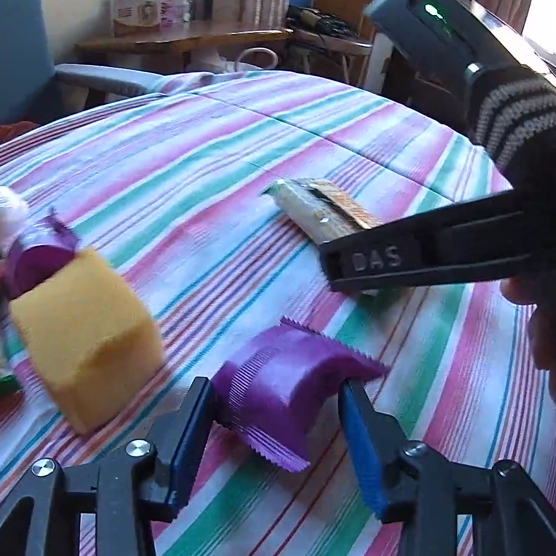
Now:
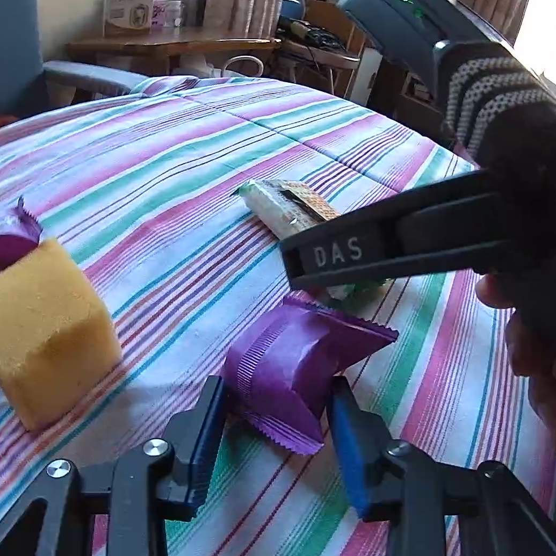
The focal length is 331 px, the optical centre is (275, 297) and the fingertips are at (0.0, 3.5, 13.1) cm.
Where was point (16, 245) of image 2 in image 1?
[54, 256]
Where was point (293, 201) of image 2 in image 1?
[322, 200]
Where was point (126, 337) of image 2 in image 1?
[169, 339]
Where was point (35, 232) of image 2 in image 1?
[71, 241]
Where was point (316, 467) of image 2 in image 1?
[342, 470]
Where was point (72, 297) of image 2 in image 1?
[117, 305]
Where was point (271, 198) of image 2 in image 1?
[300, 197]
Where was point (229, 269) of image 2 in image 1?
[263, 269]
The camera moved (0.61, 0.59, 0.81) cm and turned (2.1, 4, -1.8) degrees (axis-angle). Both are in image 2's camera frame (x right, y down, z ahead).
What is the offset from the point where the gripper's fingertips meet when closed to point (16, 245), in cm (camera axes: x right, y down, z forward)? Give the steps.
In image 1: (54, 256)
Lens distortion: too large to triangulate
Depth: about 12.3 cm
Right of the camera: about -12.6 cm
Down from the camera: about -2.5 cm
From the fingertips = (right, down, depth) - fingertips = (-12.6, -2.5, 12.3) - (0.0, 3.5, 13.1) = (-12.6, -6.0, -0.8) cm
Between the fingers? no
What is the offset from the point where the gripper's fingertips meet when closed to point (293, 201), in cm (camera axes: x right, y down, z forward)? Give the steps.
In image 1: (322, 200)
Lens distortion: small
With the camera's turn undone = (322, 200) rotated by (-2.1, -4, 1.8) degrees = (301, 215)
Shift in y = 215 - 201 = 14 px
Pixels from centre = 215 - 297 = -82 px
Depth = (focal length * move down - pixels from centre * move ahead) / shift = (331 * 0.59 - (-82) * 0.81) / 14 = (195.29 - (-66.42)) / 14 = 261.71 / 14 = 18.7 cm
Right of the camera: about 1.0 cm
Down from the camera: about -5.6 cm
From the fingertips = (right, down, depth) - fingertips = (1.0, -5.6, 18.7) - (0.0, 3.5, 13.1) = (1.0, -9.1, 5.6) cm
Between the fingers? no
